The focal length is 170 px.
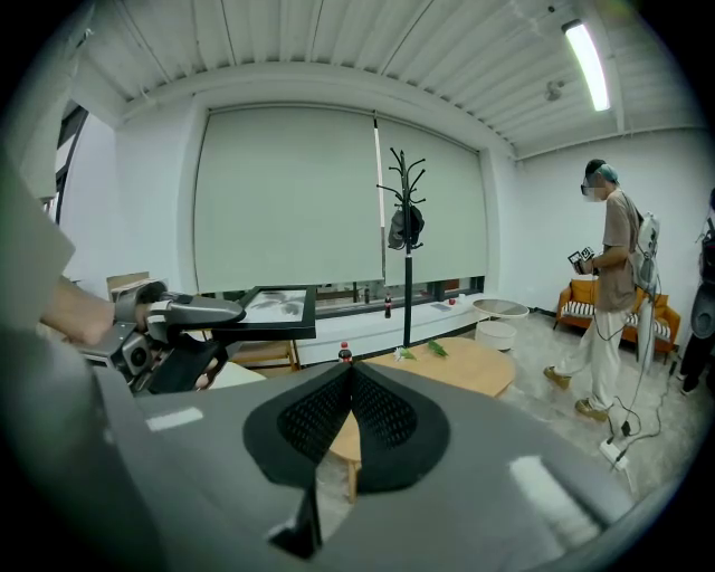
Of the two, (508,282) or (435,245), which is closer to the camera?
(435,245)

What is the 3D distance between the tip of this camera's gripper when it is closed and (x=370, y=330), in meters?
1.44

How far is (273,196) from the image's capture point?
4.251 ft

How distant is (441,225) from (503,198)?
1300mm

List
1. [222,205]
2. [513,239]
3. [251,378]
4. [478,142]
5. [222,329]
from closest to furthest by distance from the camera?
[222,329]
[251,378]
[222,205]
[478,142]
[513,239]

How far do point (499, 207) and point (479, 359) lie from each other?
233.1cm

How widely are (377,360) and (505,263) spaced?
247.4cm

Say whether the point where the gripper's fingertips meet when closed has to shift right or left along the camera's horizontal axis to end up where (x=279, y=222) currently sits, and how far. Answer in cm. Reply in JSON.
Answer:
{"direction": "left", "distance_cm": 66.2}

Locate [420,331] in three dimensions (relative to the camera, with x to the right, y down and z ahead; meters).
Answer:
(0.659, 0.543, 1.658)

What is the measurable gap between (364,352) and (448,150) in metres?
2.69

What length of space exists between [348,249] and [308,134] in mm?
1204

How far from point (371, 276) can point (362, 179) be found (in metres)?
0.96

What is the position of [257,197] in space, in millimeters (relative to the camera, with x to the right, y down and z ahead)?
(-865, -711, 1256)

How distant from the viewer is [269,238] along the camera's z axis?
133.5 cm

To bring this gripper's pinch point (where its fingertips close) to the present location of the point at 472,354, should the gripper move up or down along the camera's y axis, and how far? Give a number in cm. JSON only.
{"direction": "down", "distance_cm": 36.1}

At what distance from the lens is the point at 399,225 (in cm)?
117.9

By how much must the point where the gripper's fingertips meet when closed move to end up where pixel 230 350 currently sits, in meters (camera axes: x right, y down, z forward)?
(-0.141, 0.030, 0.056)

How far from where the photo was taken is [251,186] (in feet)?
4.02

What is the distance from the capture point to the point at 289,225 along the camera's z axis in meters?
1.37

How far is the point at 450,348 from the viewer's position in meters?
0.87

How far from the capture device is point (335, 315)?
5.515ft

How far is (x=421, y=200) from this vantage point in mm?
1120

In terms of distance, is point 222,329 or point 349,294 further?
point 349,294

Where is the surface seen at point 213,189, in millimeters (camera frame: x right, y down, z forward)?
(-1266, -794, 1117)

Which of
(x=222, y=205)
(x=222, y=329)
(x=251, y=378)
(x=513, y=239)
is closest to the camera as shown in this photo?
(x=222, y=329)

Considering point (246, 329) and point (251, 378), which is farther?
point (251, 378)

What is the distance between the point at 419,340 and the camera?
1.67 m
